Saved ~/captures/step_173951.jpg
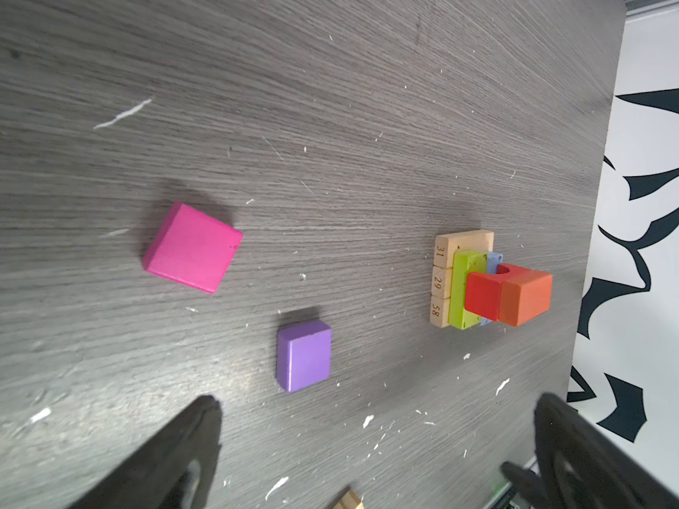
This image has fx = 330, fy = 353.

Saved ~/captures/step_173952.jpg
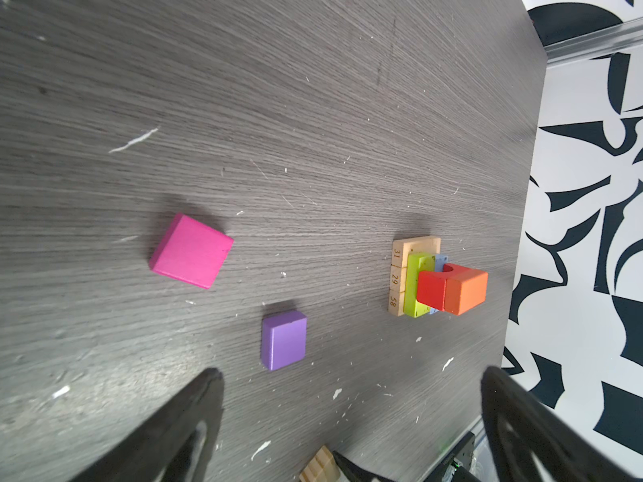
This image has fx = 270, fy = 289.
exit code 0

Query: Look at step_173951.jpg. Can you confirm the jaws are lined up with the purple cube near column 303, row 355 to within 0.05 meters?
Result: no
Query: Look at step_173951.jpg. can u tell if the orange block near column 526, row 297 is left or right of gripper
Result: right
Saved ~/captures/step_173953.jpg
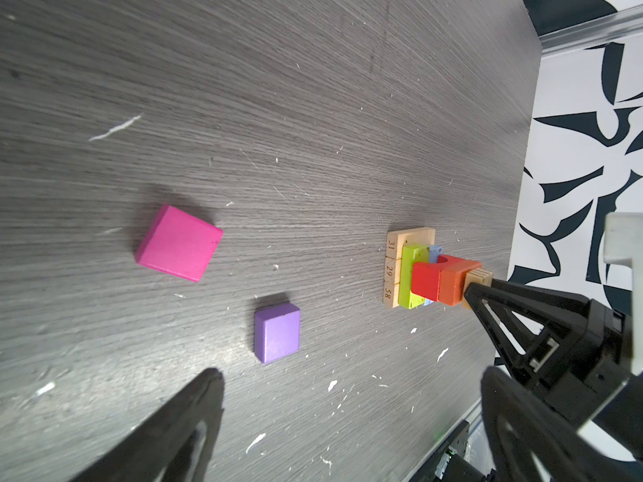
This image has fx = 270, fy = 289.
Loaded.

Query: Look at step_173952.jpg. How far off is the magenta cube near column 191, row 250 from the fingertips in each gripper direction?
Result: left by 0.081 meters, then up by 0.015 meters, then forward by 0.061 meters
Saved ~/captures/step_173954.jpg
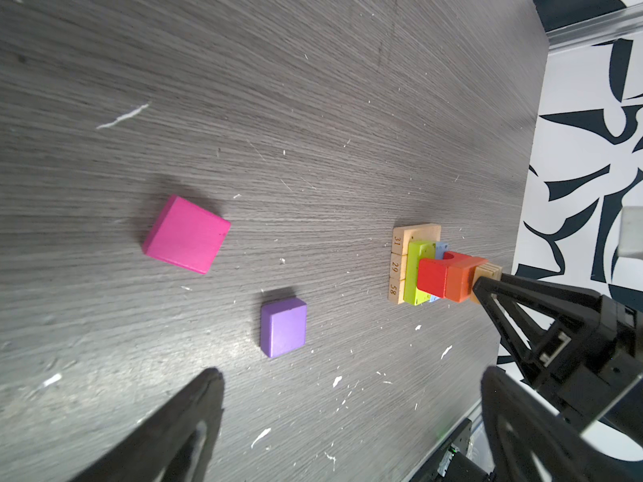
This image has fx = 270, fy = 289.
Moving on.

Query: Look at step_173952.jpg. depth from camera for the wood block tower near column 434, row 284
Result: about 0.257 meters
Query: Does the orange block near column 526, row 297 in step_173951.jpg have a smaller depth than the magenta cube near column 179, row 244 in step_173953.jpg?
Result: no
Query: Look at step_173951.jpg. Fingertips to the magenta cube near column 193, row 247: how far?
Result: about 0.101 meters
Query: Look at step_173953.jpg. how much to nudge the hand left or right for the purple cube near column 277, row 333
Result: left by 0.048 meters
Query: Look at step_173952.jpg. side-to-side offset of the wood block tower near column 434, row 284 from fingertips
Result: right by 0.084 meters
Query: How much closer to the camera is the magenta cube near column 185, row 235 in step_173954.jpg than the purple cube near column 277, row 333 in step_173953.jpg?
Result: 0.050 meters
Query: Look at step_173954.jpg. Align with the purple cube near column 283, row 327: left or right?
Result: left
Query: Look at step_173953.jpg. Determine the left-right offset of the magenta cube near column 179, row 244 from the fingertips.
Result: left by 0.085 meters
